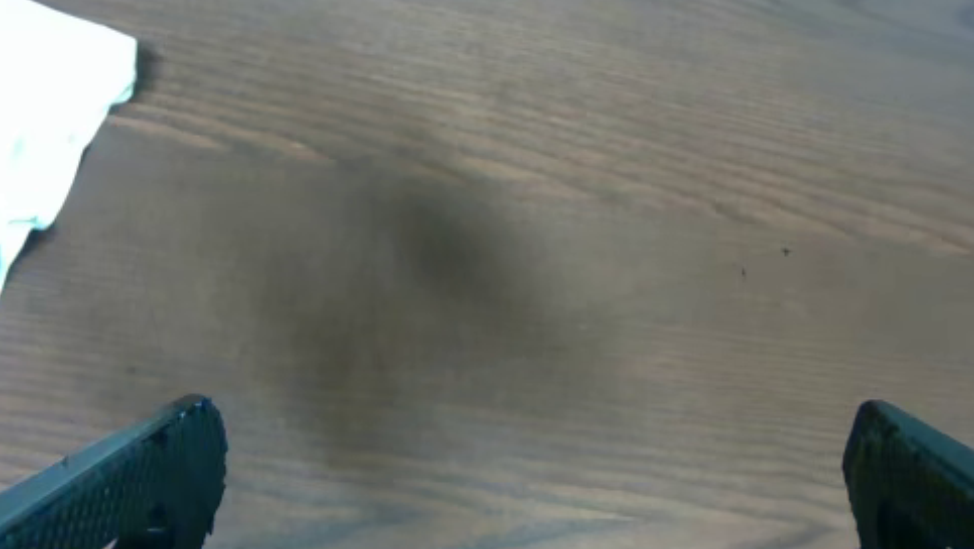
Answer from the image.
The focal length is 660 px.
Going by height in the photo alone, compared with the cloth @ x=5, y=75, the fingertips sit lower.
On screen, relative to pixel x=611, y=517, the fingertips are higher.
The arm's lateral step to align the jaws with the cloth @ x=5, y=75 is 261 millimeters to the left.
